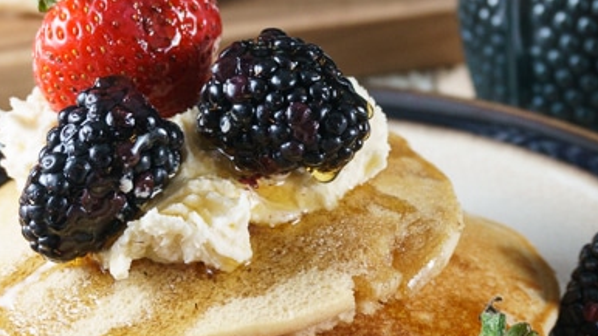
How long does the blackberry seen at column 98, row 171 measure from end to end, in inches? About 1.2 inches.
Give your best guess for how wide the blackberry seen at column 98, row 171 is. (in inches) About 0.8 inches.
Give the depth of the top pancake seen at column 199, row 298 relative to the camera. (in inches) About 15.0 inches.
